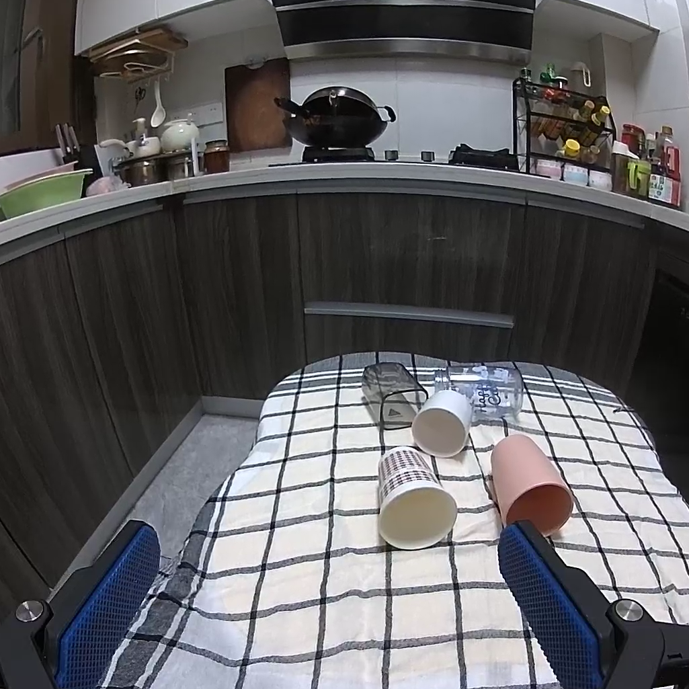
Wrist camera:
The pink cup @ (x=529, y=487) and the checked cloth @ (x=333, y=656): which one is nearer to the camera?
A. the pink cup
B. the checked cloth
B
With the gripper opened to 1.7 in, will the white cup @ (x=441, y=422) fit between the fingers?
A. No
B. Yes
A
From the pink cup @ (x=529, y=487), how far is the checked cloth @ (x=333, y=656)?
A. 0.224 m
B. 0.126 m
A
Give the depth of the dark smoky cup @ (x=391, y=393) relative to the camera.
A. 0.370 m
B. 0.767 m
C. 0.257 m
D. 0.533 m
D
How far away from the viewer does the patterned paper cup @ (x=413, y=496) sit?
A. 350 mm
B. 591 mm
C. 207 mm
A
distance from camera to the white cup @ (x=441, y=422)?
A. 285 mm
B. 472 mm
B
